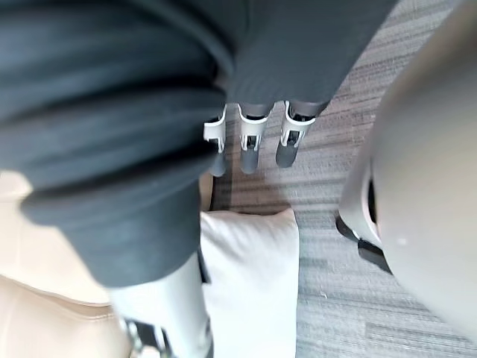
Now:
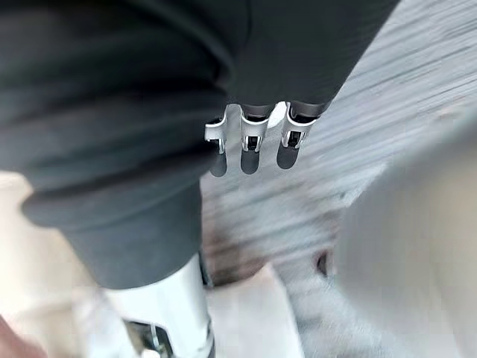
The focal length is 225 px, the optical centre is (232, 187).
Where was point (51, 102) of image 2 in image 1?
on the gripper
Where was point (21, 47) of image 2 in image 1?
on the gripper
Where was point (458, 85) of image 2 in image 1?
out of view
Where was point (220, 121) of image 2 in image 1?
on the gripper
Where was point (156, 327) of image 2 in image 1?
on the gripper
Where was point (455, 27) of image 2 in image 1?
out of view
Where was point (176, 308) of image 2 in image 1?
on the gripper
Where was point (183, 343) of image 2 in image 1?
on the gripper
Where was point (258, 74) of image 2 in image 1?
on the gripper
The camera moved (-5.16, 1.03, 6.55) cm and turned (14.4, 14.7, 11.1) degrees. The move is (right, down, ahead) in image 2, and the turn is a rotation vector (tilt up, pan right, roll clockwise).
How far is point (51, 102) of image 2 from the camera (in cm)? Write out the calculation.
In image 1: it moves with the camera, so can't triangulate
Estimated depth ≈ 4.1 cm
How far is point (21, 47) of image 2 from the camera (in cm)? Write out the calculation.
In image 1: it moves with the camera, so can't triangulate
Estimated depth ≈ 3.5 cm
